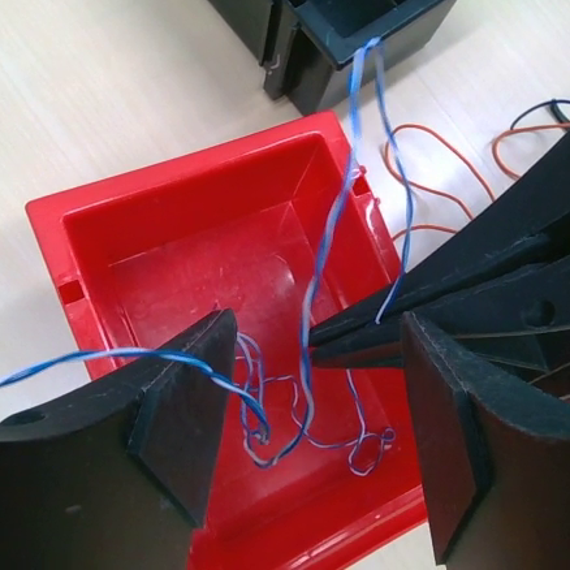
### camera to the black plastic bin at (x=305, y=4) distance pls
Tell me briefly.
21.3 cm or so.

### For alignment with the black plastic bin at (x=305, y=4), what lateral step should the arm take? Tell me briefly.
0.7 cm left, approximately.

